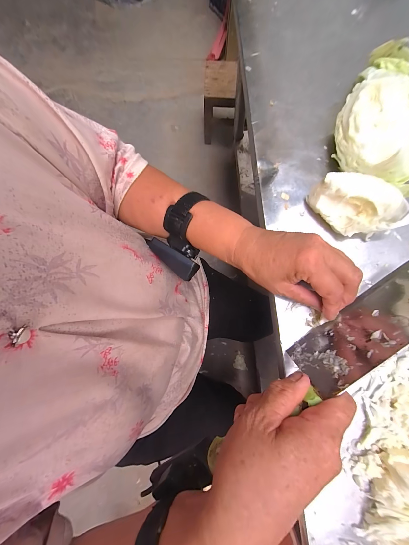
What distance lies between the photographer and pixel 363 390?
0.739 feet

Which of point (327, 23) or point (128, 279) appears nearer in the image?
point (128, 279)

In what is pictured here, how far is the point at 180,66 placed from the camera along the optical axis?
1296 millimetres

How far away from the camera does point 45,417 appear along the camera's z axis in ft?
0.536

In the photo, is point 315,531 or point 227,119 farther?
point 227,119

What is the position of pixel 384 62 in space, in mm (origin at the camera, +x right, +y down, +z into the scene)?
(222, -258, 259)

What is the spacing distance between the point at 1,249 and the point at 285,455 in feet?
0.735

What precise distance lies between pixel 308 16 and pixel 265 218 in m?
0.343

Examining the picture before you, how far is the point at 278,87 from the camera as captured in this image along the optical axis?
301 mm

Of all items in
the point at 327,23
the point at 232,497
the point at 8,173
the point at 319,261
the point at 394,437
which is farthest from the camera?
the point at 327,23

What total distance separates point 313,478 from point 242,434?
0.154 ft

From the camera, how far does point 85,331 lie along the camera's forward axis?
191 millimetres

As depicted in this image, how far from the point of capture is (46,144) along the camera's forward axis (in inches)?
7.22

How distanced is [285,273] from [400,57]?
0.319 m

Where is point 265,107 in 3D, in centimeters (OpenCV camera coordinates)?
(8.7, -23.3, 30.1)

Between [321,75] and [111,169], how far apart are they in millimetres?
333

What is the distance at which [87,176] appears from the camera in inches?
8.96

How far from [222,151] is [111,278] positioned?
119.2cm

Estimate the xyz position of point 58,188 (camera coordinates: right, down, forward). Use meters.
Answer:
(-0.123, -0.071, 0.184)

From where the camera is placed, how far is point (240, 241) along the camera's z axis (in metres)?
0.231

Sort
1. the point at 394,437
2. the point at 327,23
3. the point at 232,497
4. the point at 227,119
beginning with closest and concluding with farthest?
1. the point at 232,497
2. the point at 394,437
3. the point at 327,23
4. the point at 227,119

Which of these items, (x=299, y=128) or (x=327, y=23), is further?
(x=327, y=23)

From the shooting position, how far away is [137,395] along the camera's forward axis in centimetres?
25.1
